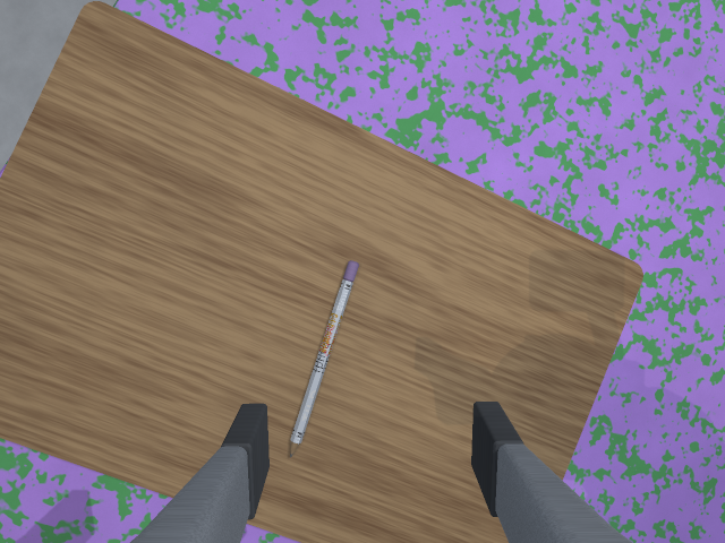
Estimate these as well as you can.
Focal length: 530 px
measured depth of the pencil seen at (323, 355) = 33.8 centimeters
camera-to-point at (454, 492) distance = 36.1 centimeters
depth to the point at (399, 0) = 35.3 centimeters
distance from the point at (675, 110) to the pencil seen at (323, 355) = 31.0 centimeters
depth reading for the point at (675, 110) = 38.8 centimeters
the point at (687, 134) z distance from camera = 39.0 centimeters
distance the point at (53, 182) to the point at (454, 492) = 32.2 centimeters
